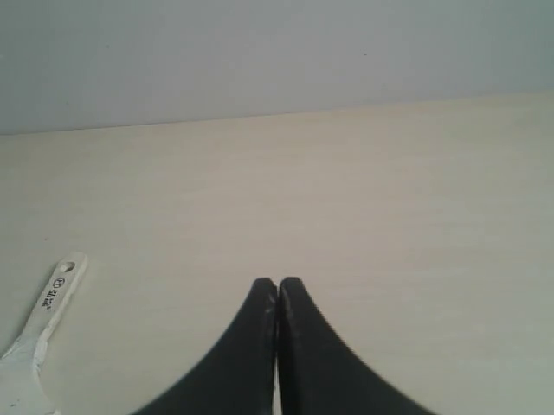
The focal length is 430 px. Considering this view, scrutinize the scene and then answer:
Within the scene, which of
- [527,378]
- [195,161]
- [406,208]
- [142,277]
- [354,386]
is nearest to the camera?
[354,386]

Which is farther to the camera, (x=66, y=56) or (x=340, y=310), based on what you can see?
(x=66, y=56)

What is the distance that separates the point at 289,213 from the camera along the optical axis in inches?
17.96

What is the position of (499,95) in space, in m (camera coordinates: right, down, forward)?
(0.338, -0.145, 0.652)

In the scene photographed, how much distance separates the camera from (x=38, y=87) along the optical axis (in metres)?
0.656

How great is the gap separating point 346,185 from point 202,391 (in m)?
0.434

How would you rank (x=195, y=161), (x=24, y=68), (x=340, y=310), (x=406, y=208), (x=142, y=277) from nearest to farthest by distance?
(x=340, y=310) → (x=142, y=277) → (x=406, y=208) → (x=195, y=161) → (x=24, y=68)

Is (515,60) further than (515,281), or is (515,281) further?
(515,60)

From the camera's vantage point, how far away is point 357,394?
6.7 centimetres

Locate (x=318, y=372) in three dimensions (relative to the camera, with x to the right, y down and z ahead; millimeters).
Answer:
(7, 31, 74)

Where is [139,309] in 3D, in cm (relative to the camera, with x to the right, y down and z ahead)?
(-11.5, 10.0, 36.2)

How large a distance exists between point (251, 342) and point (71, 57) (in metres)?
0.656

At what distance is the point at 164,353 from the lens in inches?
12.82

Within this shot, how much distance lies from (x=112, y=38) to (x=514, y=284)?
57.7 cm

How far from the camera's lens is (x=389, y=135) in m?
0.579

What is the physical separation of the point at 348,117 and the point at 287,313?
56.7cm

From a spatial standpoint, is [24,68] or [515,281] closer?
[515,281]

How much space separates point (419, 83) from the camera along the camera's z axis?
2.097 feet

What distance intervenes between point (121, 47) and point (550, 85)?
631 millimetres

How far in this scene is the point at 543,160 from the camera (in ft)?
1.642

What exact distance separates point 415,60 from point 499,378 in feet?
1.504

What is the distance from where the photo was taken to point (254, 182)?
0.510 m

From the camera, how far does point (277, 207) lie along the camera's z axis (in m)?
0.465
